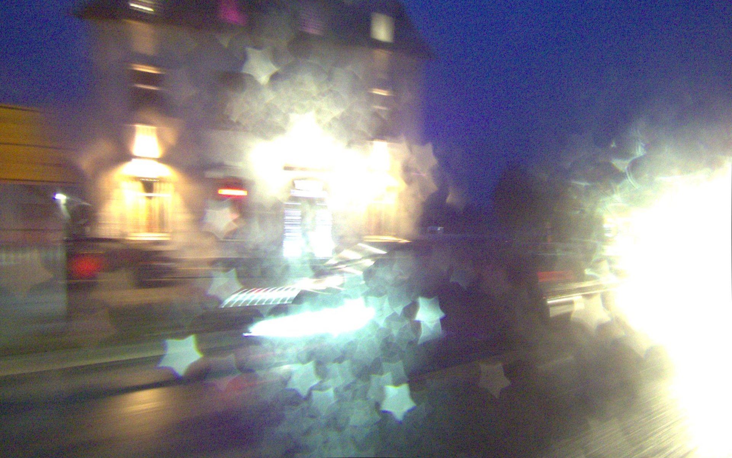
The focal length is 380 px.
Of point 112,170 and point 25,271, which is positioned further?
point 112,170

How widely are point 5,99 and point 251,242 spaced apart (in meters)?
11.2

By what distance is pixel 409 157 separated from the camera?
16.7 meters

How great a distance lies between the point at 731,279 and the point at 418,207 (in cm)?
1136

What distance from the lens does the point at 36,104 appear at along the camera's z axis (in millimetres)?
4576

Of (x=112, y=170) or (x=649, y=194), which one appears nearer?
(x=112, y=170)

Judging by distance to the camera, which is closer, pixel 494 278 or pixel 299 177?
pixel 494 278

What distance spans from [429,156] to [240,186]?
809 centimetres

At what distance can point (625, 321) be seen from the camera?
6373 millimetres

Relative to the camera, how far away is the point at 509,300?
427 centimetres

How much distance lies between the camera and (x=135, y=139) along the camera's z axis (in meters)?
14.3

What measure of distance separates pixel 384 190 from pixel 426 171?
201 cm

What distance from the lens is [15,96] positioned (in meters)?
4.50

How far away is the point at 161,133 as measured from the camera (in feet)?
47.5

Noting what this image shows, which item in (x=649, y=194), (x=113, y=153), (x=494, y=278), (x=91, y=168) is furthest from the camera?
(x=649, y=194)

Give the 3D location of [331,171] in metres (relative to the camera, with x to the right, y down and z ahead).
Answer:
(-1.61, -2.44, 15.99)

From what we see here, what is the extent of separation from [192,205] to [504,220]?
3164 cm

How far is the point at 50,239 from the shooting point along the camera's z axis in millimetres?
4721

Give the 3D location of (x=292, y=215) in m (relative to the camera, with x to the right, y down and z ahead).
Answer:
(-3.17, -0.67, 15.65)

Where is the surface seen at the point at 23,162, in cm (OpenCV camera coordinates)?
(-424, -82, 460)

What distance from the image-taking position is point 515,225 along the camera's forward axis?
35516mm

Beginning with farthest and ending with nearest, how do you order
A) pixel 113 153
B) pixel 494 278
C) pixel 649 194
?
1. pixel 649 194
2. pixel 113 153
3. pixel 494 278

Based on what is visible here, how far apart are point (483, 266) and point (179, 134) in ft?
46.3
